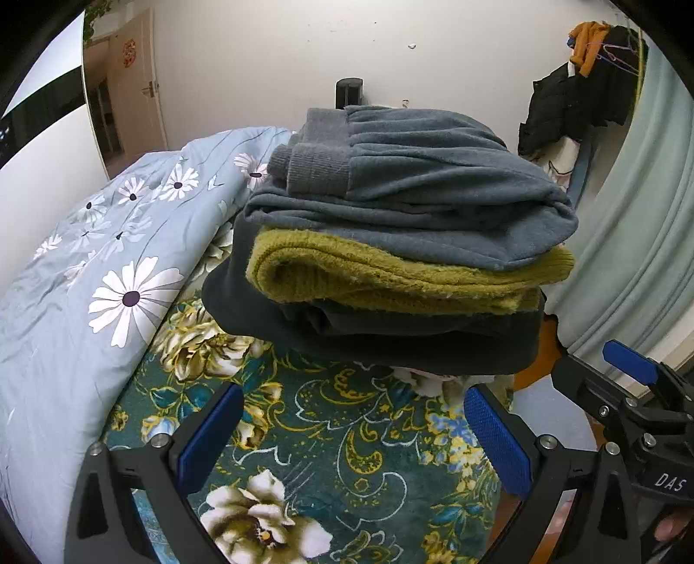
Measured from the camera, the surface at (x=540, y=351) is 34 inches away.
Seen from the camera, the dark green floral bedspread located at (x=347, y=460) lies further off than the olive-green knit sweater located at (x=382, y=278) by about 4 inches.
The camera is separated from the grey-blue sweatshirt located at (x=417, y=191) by 7 inches.
